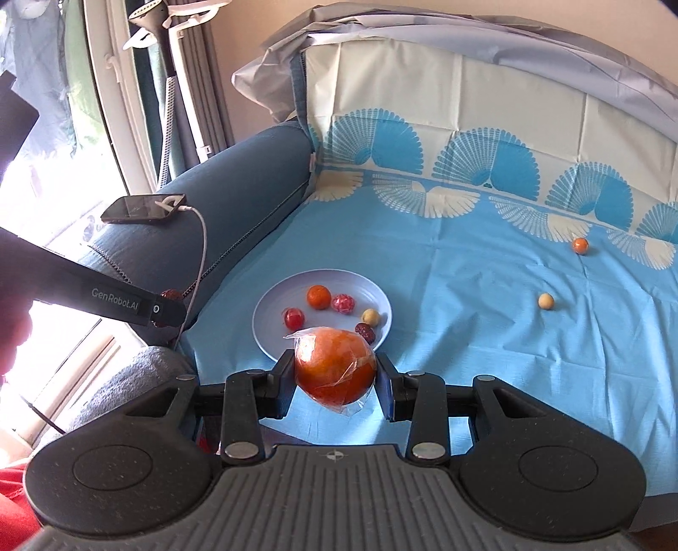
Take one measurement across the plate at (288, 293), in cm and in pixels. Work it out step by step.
Physical span: about 20.2 cm
Edge pixels: (252, 319), (390, 305)
Span in the image = sqrt((390 - 252)^2 + (319 - 305)^2) = 139 px
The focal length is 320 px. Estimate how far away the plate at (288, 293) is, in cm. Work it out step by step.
Depth = focal length * physical span / span in the image = 320 * 20.2 / 139 = 46.5 cm
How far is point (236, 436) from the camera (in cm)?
6.2
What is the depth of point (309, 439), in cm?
33.8
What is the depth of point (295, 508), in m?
0.042
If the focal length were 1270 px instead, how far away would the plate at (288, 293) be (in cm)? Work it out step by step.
Depth = focal length * physical span / span in the image = 1270 * 20.2 / 139 = 184.6 cm
